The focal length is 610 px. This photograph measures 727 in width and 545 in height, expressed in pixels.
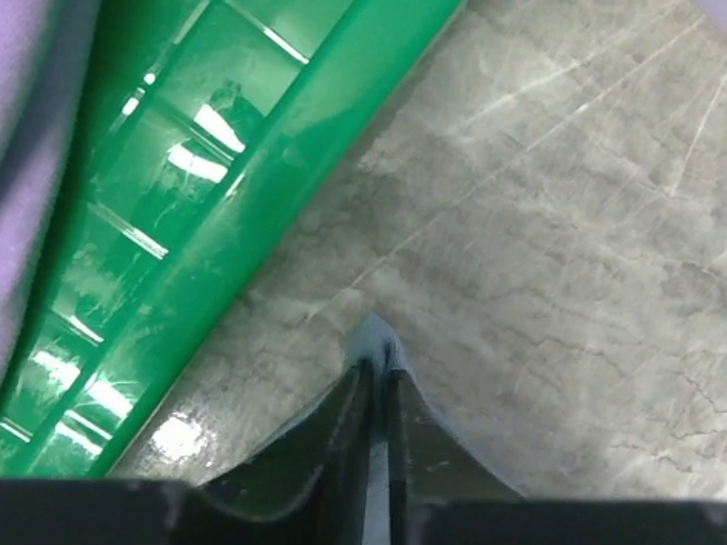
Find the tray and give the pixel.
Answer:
(268, 106)

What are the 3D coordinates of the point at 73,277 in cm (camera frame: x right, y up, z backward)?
(-6.8, -0.1, -14.6)

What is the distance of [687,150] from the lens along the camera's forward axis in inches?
5.96

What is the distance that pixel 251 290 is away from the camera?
0.493 ft

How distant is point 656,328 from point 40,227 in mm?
151

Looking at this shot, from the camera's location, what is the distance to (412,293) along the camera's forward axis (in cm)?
15.2

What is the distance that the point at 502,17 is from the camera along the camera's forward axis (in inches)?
5.77

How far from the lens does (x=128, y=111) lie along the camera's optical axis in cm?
14.4

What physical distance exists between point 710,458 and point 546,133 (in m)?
0.10

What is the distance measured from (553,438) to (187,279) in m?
0.11

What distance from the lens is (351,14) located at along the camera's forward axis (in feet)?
0.28

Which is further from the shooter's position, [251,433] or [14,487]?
[251,433]

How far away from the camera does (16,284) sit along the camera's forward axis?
134mm

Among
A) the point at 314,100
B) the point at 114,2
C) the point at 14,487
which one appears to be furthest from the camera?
the point at 114,2

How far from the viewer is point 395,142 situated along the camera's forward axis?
0.487 ft

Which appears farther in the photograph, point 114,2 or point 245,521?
point 114,2

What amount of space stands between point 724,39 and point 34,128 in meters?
0.16

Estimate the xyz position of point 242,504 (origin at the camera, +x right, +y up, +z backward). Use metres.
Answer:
(-0.014, -0.027, -0.069)
